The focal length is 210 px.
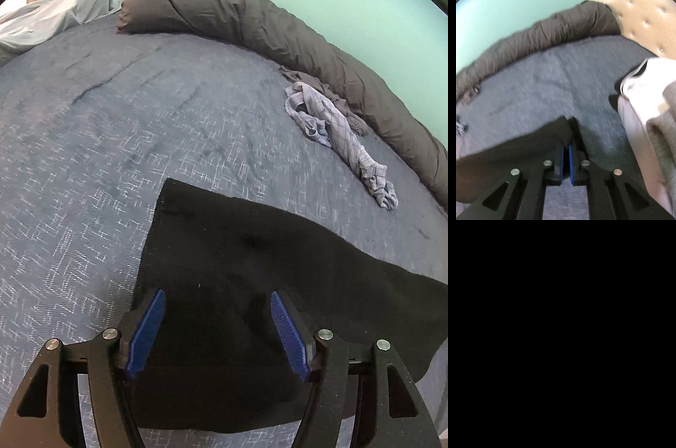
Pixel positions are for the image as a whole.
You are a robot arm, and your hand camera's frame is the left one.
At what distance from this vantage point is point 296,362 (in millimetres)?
67

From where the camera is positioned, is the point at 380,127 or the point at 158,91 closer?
the point at 158,91

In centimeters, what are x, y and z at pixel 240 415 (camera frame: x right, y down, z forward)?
(1.3, 13.6, 10.4)

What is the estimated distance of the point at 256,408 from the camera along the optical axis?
11.0 cm

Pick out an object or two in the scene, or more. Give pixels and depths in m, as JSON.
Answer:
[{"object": "crumpled checked garment", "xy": [337, 127], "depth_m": 0.305}, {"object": "grey rolled duvet", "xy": [371, 86], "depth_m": 0.470}, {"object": "blue bedspread", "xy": [61, 172], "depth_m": 0.155}, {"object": "black garment", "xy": [250, 276], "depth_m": 0.160}]

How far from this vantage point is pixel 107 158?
179 millimetres

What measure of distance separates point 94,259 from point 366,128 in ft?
2.226

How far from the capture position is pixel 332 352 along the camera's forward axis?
6.0cm

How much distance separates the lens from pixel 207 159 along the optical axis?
0.220 m

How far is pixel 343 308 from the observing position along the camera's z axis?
0.574 ft

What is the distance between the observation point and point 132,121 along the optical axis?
212 millimetres

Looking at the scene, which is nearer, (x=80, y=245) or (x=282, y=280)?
(x=80, y=245)

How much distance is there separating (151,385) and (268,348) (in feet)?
0.289

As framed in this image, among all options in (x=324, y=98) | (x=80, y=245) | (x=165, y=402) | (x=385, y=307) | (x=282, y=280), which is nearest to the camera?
(x=165, y=402)

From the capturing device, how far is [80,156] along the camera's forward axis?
16.9 cm

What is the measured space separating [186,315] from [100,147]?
183 millimetres

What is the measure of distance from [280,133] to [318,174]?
8.4 centimetres

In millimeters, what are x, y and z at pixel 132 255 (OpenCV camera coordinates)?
(-70, 24, 150)
